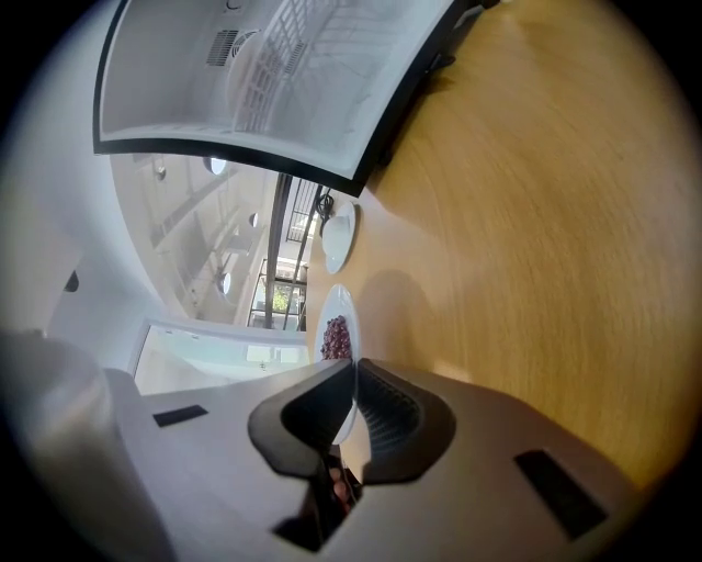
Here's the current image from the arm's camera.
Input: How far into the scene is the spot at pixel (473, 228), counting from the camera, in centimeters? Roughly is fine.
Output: Close to 10 centimeters.
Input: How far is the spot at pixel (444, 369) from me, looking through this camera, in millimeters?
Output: Looks like 104 millimeters.
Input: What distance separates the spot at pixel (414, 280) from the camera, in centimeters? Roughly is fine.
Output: 15 centimeters.
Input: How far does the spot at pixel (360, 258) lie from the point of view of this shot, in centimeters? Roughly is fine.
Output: 25 centimeters.
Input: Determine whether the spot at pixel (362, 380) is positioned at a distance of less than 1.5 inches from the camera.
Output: no
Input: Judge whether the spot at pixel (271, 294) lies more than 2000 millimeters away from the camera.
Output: no
